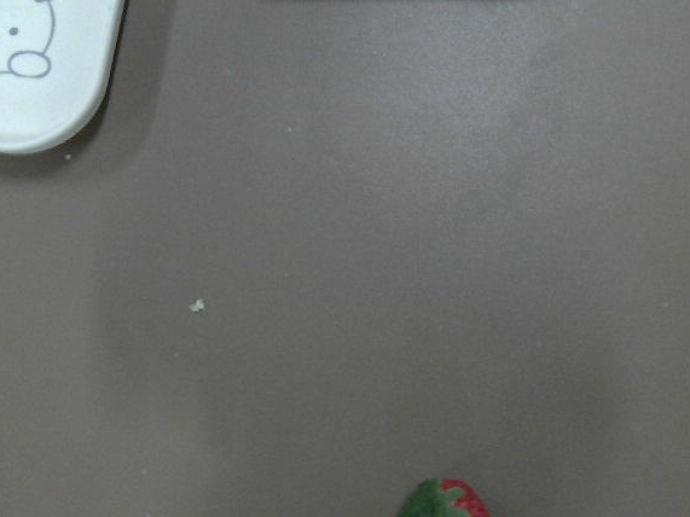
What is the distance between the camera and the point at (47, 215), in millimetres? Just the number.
231
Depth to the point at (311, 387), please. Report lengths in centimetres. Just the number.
21.7
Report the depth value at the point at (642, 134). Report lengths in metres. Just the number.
0.228
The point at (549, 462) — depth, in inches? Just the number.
8.2
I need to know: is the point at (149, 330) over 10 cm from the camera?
yes
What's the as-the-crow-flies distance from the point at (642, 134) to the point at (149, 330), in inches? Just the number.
8.5
